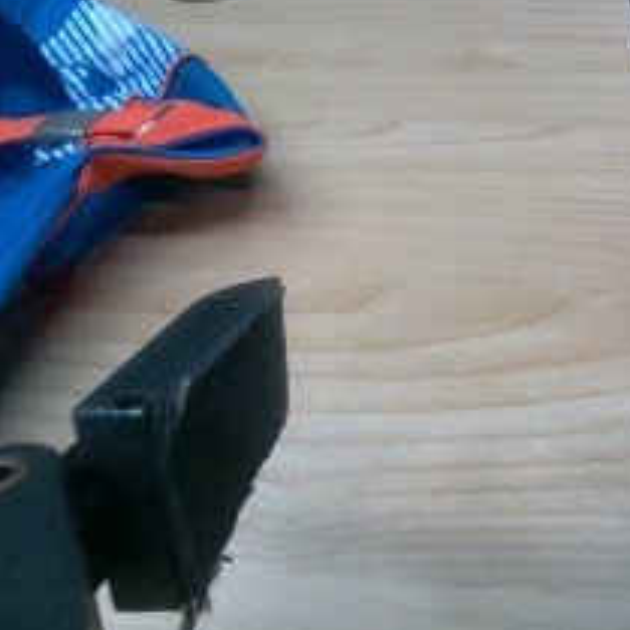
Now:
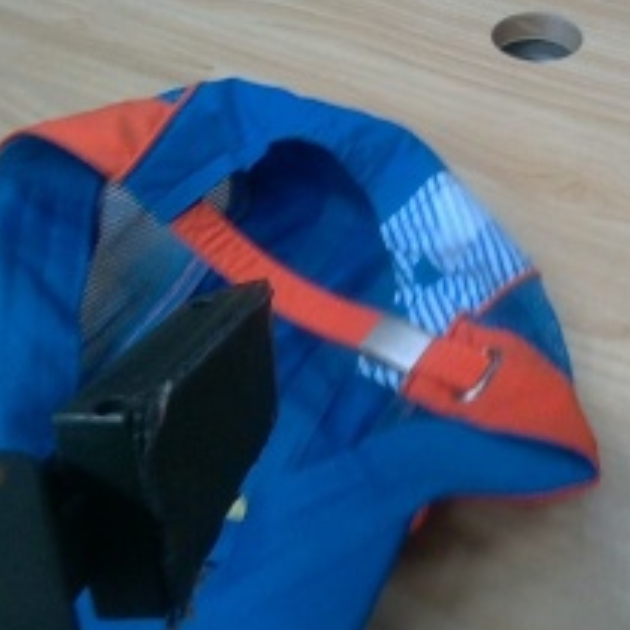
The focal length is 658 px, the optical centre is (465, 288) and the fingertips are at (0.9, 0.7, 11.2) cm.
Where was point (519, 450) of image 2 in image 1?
[193, 148]
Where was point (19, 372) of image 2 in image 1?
out of view
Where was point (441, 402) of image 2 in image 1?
[117, 143]
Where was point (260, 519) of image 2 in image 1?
out of view
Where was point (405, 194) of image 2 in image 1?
[60, 18]
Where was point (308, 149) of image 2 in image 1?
out of view
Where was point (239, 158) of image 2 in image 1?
out of view
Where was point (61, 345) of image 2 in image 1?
out of view
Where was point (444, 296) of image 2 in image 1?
[119, 95]
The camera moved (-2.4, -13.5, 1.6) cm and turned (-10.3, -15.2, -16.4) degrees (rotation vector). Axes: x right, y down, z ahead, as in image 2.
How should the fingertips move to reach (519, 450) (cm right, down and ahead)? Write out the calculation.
Same point in image 1: (193, 148)
Lens distortion: small
Without the rotation = (193, 148) rotated by (10.3, 15.2, 16.4) degrees = (435, -16)
Disparity in y = -16 − 450 = -466 px
Pixels from centre = -16 − 288 = -304 px
Depth = (focal length × move down − pixels from centre × move ahead) ÷ disparity = (658 × (-13.5) − (-304) × 1.6) ÷ (-466) = (-8883 − (-486.4)) ÷ (-466) = -8396.6 ÷ (-466) = 18.0 cm
Right of the camera = (x − centre x) × depth ÷ focal length = (519 − 465) × 18.0 ÷ 658 = 1.5 cm
Down from the camera = (y − centre y) × depth ÷ focal length = (450 − 288) × 18.0 ÷ 658 = 4.4 cm
From the fingertips = (right, down, depth) − fingertips = (1.5, 4.4, 18.0) − (0.9, 0.7, 11.2) = (0.6, 3.7, 6.8) cm
Would closing now pinch that exact spot? no
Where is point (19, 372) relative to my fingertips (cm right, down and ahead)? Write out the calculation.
Same point in image 1: out of view, so can't triangulate
Depth by eye ≈ 19.6 cm
Right of the camera = (x − centre x) × depth ÷ focal length = (19 − 465) × 19.6 ÷ 658 = -13.3 cm
Down from the camera = (y − centre y) × depth ÷ focal length = (372 − 288) × 19.6 ÷ 658 = 2.5 cm
From the fingertips = (right, down, depth) − fingertips = (-13.3, 2.5, 19.6) − (0.9, 0.7, 11.2) = (-14.2, 1.8, 8.4) cm
Would closing now pinch that exact spot? no
